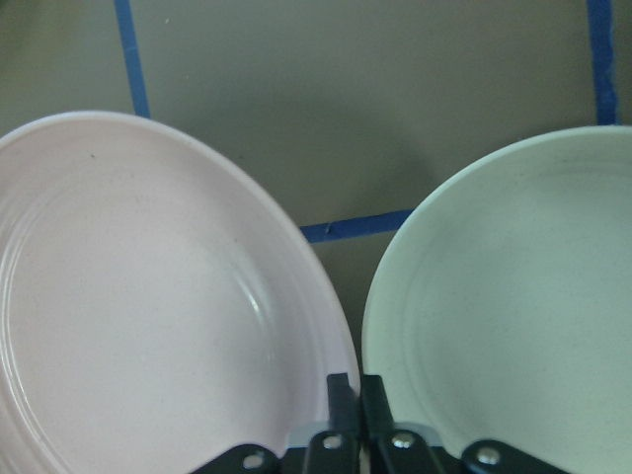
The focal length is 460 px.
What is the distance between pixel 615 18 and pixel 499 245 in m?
0.12

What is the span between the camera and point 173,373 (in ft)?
0.58

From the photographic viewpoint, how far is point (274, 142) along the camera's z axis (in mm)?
255

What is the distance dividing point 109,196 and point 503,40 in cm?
19.2

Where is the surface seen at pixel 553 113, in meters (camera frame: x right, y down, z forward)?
(0.113, -0.061, 0.220)

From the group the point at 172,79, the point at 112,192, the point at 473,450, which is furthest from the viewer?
the point at 172,79

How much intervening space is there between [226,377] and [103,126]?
0.330 feet

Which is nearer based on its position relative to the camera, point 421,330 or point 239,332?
point 239,332

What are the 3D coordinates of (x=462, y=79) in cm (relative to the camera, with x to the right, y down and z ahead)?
(7.2, -7.9, 22.8)

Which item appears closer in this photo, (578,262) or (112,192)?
(112,192)

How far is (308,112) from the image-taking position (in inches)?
9.75

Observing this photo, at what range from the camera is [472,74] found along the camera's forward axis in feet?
0.74

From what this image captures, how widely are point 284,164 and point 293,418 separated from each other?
0.451 feet

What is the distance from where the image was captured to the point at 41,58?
282 millimetres

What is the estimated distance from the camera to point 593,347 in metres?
0.22

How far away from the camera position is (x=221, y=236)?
0.552 ft

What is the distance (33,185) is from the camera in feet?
0.57

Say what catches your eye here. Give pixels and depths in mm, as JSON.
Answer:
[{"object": "pink plate", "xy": [149, 317], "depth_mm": 177}, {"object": "cream plate", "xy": [513, 307], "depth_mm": 229}]
